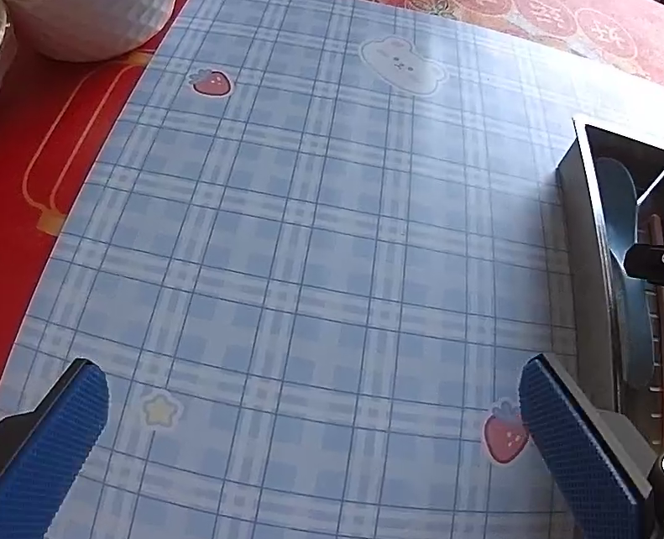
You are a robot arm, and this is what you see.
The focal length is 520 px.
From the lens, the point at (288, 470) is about 21 centimetres away.
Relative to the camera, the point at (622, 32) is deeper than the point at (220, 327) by 20 centimetres.
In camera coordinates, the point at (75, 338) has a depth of 22 centimetres.
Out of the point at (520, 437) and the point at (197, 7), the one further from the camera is the point at (197, 7).
